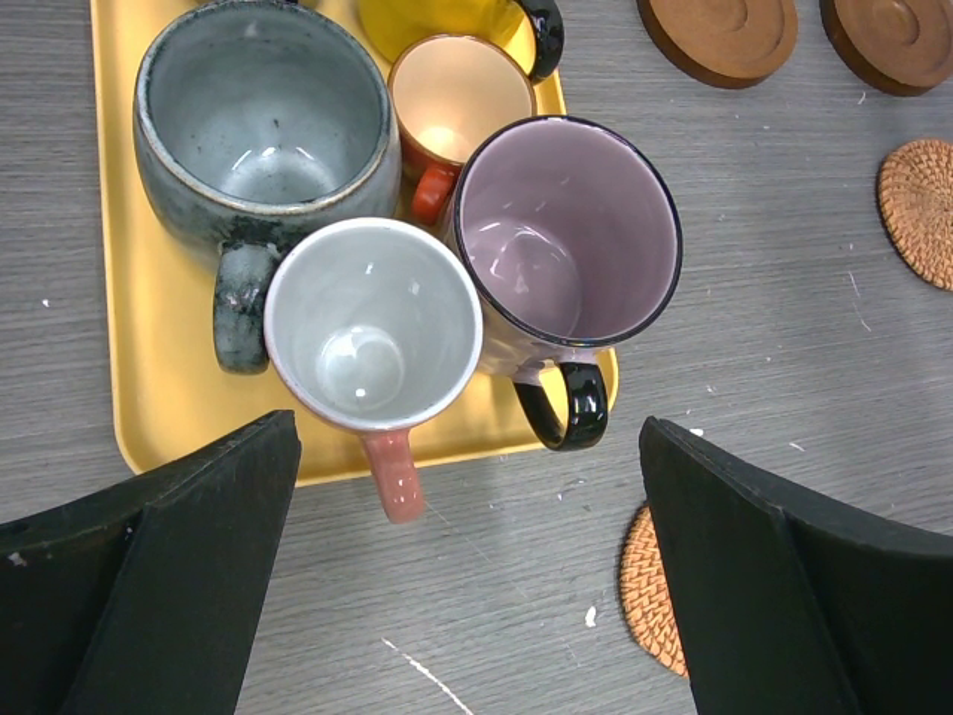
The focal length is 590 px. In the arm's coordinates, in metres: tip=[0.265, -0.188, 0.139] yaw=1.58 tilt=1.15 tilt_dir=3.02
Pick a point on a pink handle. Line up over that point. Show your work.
Pink handle: pixel (389, 447)
Going straight down, the gripper lands at: (395, 461)
Gap right in the image ≈ -0.013 m
Gap up in the image ≈ -0.002 m
Image right, in the arm's axes = (cos(yaw), sin(yaw)) = (cos(1.58), sin(1.58)) = (-0.009, 1.000)
Image up, in the arm's axes = (-sin(yaw), cos(yaw)) = (-1.000, -0.009)
Move = gap right * image right + gap up * image up = -0.013 * (-0.009, 1.000) + (-0.002) * (-1.000, -0.009) = (0.002, -0.013) m
Goal = tip + move = (0.265, -0.188) + (0.002, -0.013) = (0.267, -0.201) m
Length of the move = sqrt(0.002^2 + (-0.013)^2) = 0.013 m
Lined up before moving (within 0.02 m)? 0.013 < 0.02, so yes
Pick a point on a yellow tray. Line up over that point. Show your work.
Yellow tray: pixel (176, 402)
Going straight down, the gripper lands at: (395, 461)
Gap right in the image ≈ -0.094 m
Gap up in the image ≈ 0.021 m
Image right, in the arm's axes = (cos(yaw), sin(yaw)) = (cos(1.58), sin(1.58)) = (-0.009, 1.000)
Image up, in the arm's axes = (-sin(yaw), cos(yaw)) = (-1.000, -0.009)
Move = gap right * image right + gap up * image up = -0.094 * (-0.009, 1.000) + 0.021 * (-1.000, -0.009) = (-0.020, -0.094) m
Goal = tip + move = (0.265, -0.188) + (-0.020, -0.094) = (0.245, -0.282) m
Length of the move = sqrt((-0.020)^2 + (-0.094)^2) = 0.096 m
Lined up before moving (within 0.02 m)? 0.096 >= 0.02, so no
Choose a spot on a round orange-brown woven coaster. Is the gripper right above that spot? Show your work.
Round orange-brown woven coaster: pixel (915, 185)
Going straight down, the gripper lands at: (395, 461)
Gap right in the image ≈ 0.330 m
Gap up in the image ≈ 0.185 m
Image right, in the arm's axes = (cos(yaw), sin(yaw)) = (cos(1.58), sin(1.58)) = (-0.009, 1.000)
Image up, in the arm's axes = (-sin(yaw), cos(yaw)) = (-1.000, -0.009)
Move = gap right * image right + gap up * image up = 0.330 * (-0.009, 1.000) + 0.185 * (-1.000, -0.009) = (-0.188, 0.328) m
Goal = tip + move = (0.265, -0.188) + (-0.188, 0.328) = (0.077, 0.140) m
Length of the move = sqrt((-0.188)^2 + 0.328^2) = 0.378 m
Lined up (within 0.02 m)? 0.378 >= 0.02, so no
